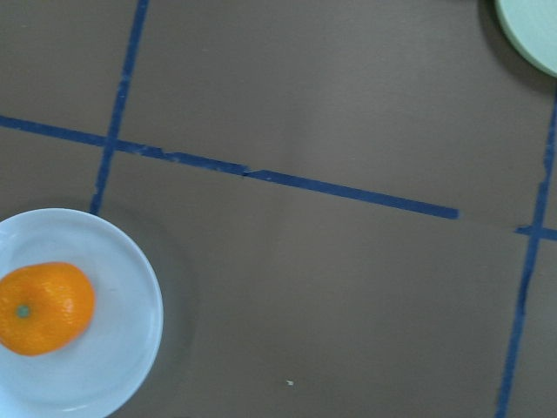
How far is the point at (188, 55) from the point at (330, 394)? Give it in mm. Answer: The actual distance between the point at (188, 55) and the point at (330, 394) is close to 334 millimetres.
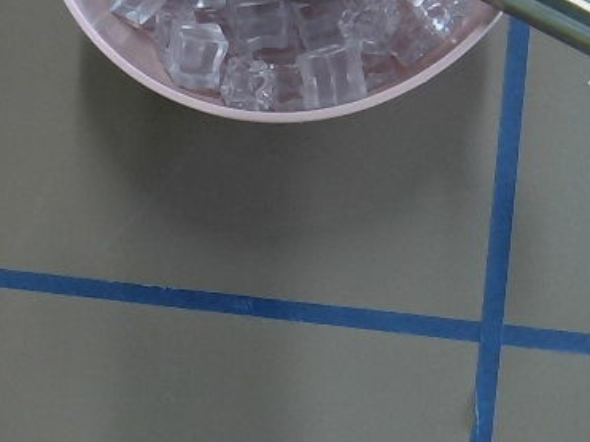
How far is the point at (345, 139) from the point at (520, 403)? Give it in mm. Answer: The actual distance between the point at (345, 139) and the point at (520, 403) is close to 153 millimetres.
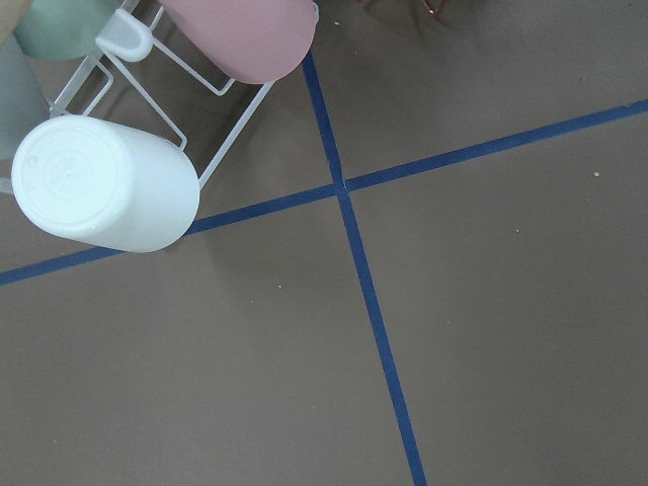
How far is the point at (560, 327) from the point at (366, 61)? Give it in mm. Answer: The actual distance between the point at (560, 327) and the point at (366, 61) is close to 263 millimetres.
